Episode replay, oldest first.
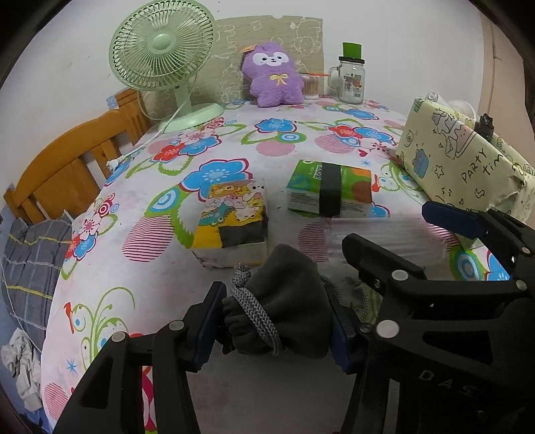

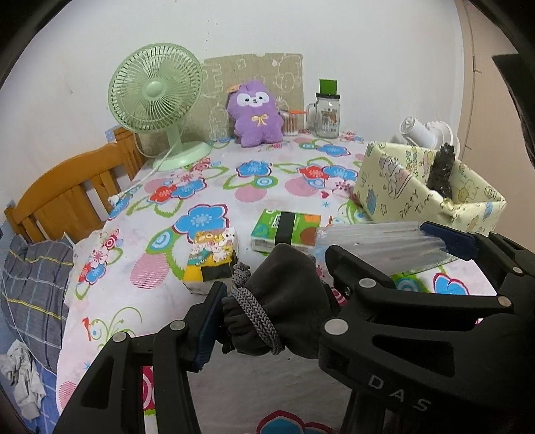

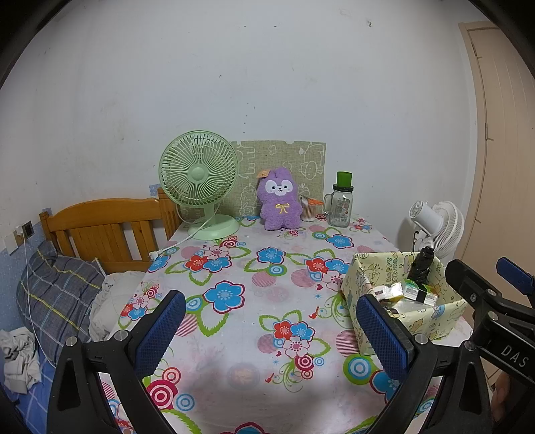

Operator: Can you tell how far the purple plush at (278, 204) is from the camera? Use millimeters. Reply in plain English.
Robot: The distance between the lens and the purple plush at (278, 204) is 649 millimeters.
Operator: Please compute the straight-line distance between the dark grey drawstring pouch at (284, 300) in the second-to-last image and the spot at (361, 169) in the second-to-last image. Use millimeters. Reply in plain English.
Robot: Taking depth into account, the dark grey drawstring pouch at (284, 300) in the second-to-last image and the spot at (361, 169) in the second-to-last image are 245 millimeters apart.
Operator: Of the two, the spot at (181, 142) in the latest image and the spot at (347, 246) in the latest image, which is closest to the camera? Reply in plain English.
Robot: Of the spot at (181, 142) in the latest image and the spot at (347, 246) in the latest image, nearest the camera position is the spot at (181, 142) in the latest image.
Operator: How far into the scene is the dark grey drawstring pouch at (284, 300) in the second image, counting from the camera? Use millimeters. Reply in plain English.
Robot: Judging by eye, the dark grey drawstring pouch at (284, 300) in the second image is 90 millimeters from the camera.
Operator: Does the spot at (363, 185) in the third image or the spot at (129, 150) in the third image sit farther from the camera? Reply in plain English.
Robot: Between the spot at (363, 185) in the third image and the spot at (129, 150) in the third image, the more distant from the lens is the spot at (363, 185) in the third image.
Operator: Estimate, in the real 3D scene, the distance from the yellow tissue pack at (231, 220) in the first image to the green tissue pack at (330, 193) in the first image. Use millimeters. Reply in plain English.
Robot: The yellow tissue pack at (231, 220) in the first image and the green tissue pack at (330, 193) in the first image sit about 79 millimeters from each other.
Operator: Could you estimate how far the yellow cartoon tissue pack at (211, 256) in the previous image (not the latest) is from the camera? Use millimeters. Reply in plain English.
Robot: Seen from the camera, the yellow cartoon tissue pack at (211, 256) in the previous image (not the latest) lies at a depth of 203 millimeters.
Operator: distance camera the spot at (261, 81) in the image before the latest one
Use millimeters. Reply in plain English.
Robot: The distance from the camera to the spot at (261, 81) in the image before the latest one is 518 millimeters.
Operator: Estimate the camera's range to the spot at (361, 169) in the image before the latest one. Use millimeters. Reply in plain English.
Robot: Along the camera's viewing axis, the spot at (361, 169) in the image before the latest one is 263 millimeters out.
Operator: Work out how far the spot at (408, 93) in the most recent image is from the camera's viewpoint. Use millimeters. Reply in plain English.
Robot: Along the camera's viewing axis, the spot at (408, 93) in the most recent image is 599 millimeters out.
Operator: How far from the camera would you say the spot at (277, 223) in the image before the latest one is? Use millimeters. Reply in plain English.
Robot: The camera is separated from the spot at (277, 223) in the image before the latest one by 235 millimeters.
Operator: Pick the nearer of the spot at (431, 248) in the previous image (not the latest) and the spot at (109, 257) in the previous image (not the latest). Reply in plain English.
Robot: Between the spot at (431, 248) in the previous image (not the latest) and the spot at (109, 257) in the previous image (not the latest), the one closer to the camera is the spot at (431, 248) in the previous image (not the latest).
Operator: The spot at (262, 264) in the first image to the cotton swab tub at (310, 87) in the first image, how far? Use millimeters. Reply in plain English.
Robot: Measured in 3D, the distance from the spot at (262, 264) in the first image to the cotton swab tub at (310, 87) in the first image is 563 millimeters.
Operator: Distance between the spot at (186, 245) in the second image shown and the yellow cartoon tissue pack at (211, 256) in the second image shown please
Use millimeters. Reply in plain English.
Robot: The real-world distance between the spot at (186, 245) in the second image shown and the yellow cartoon tissue pack at (211, 256) in the second image shown is approximately 71 millimeters.
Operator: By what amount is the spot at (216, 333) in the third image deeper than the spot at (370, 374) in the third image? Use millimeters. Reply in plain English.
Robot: Depth-wise, the spot at (216, 333) in the third image exceeds the spot at (370, 374) in the third image by 86 millimeters.
